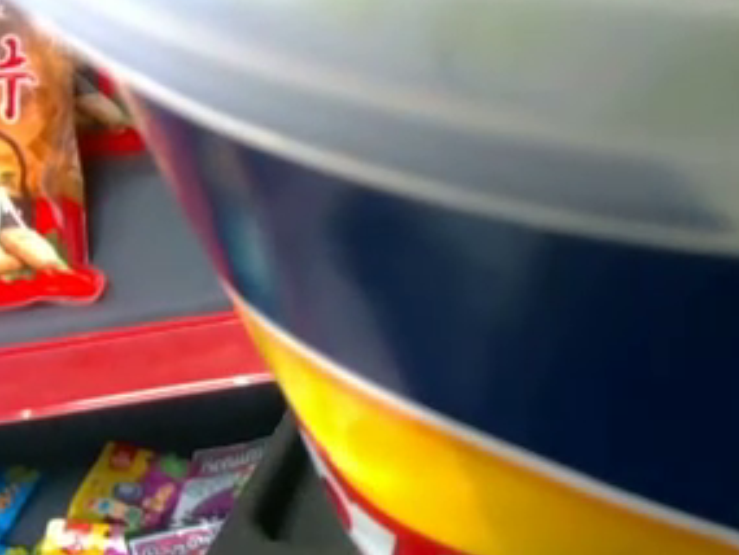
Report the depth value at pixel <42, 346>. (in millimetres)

469

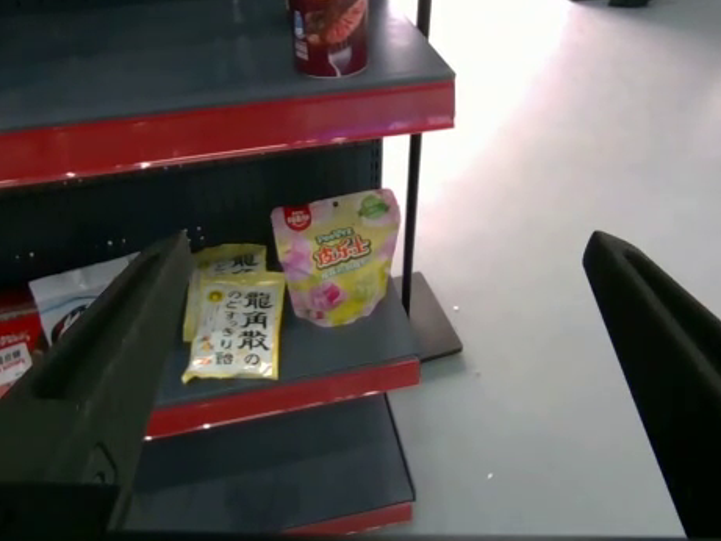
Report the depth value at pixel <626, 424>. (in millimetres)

1320

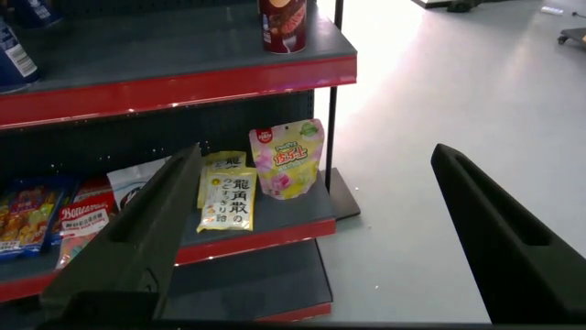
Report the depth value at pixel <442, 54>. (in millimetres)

2488

